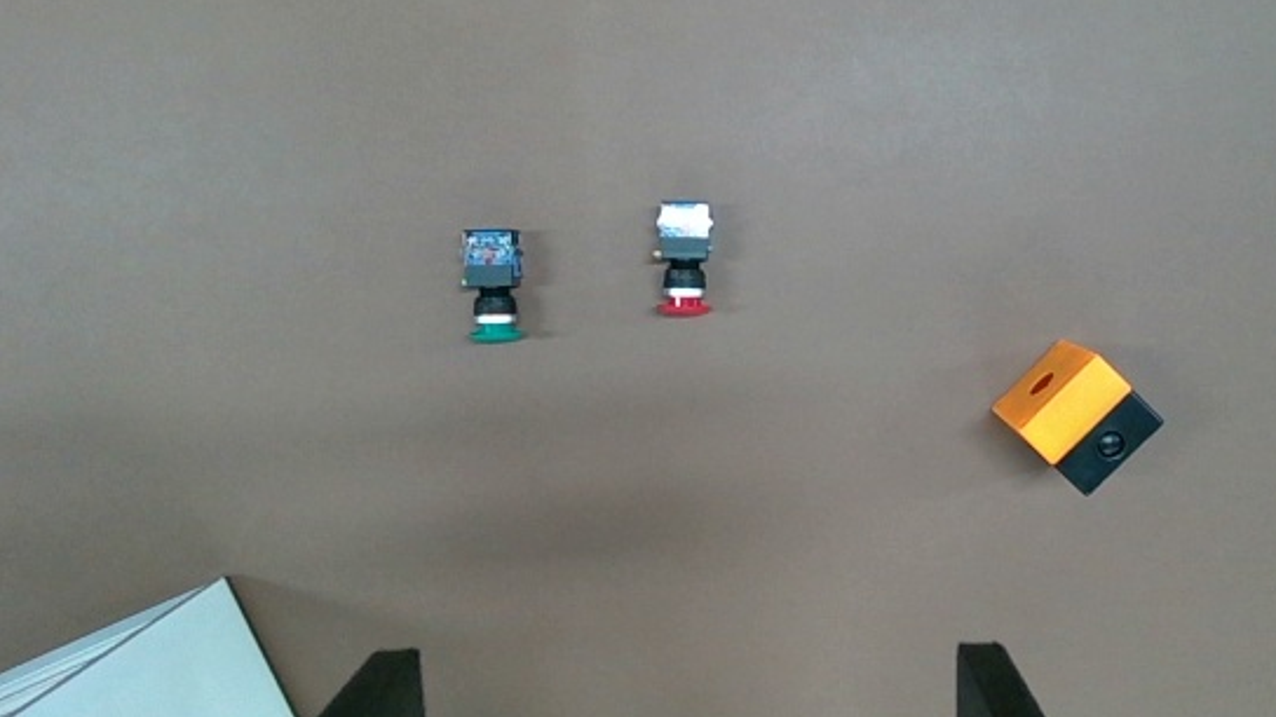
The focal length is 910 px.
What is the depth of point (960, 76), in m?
0.63
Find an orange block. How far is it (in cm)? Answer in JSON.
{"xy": [1070, 387], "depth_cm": 58.3}
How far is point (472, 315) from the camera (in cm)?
65.9
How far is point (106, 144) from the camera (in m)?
0.65
